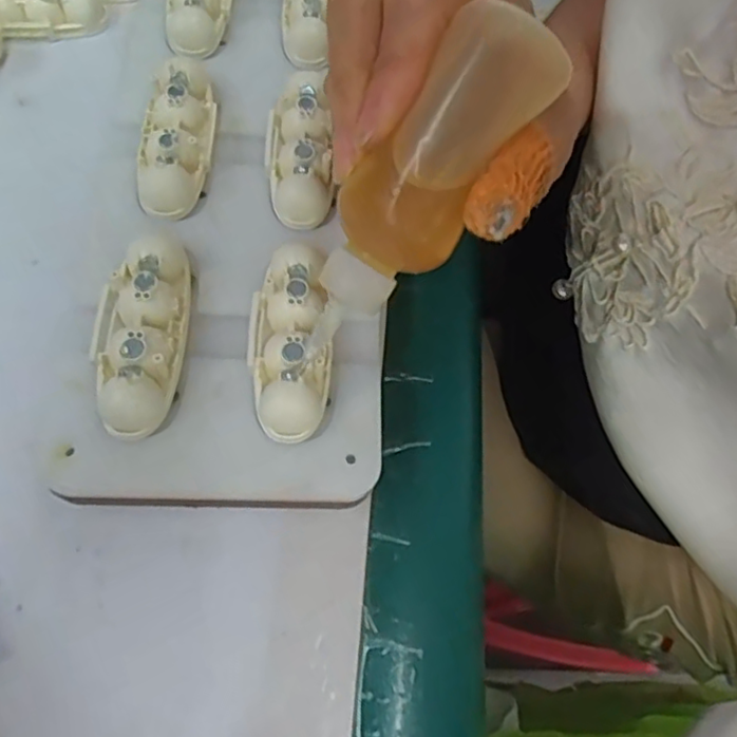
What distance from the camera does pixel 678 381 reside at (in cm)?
26.2

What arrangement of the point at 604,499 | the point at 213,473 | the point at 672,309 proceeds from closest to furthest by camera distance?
the point at 213,473, the point at 672,309, the point at 604,499

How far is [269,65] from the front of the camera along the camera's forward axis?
0.250 m

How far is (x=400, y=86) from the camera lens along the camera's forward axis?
0.166m

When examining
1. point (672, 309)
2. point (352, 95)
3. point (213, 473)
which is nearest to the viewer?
point (352, 95)

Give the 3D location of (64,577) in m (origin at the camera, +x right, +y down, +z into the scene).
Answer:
(-0.088, 0.058, 0.208)

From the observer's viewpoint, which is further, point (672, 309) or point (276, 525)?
point (672, 309)

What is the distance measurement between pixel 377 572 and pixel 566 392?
19.9cm

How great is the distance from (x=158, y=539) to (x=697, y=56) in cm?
25.4

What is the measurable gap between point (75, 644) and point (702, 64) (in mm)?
285

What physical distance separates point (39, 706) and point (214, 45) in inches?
8.82

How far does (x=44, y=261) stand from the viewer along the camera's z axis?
9.33 inches

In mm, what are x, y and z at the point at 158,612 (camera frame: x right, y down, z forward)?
(-61, 68, 209)

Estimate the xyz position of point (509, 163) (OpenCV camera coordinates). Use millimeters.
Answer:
(35, -52, 162)

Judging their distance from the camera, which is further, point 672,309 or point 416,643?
point 672,309

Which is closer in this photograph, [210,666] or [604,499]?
[210,666]

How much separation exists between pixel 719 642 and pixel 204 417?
1.076ft

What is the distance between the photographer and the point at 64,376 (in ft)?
0.683

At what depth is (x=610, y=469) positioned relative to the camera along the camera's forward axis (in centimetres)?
37.0

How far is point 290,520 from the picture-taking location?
0.220m

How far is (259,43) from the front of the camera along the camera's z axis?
25.4cm

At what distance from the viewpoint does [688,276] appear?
249 millimetres

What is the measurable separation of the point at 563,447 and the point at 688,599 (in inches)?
4.03
